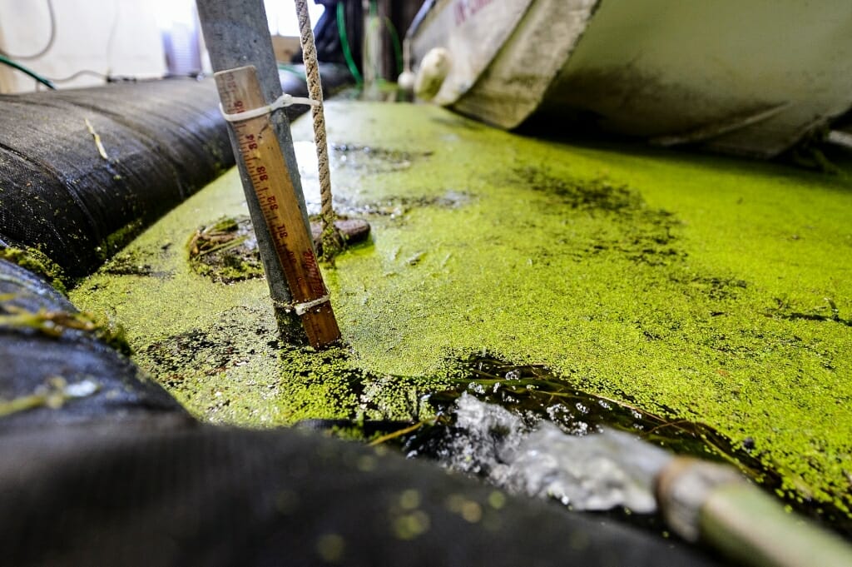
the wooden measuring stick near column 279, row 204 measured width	29 millimeters
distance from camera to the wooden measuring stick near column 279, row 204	397 millimeters
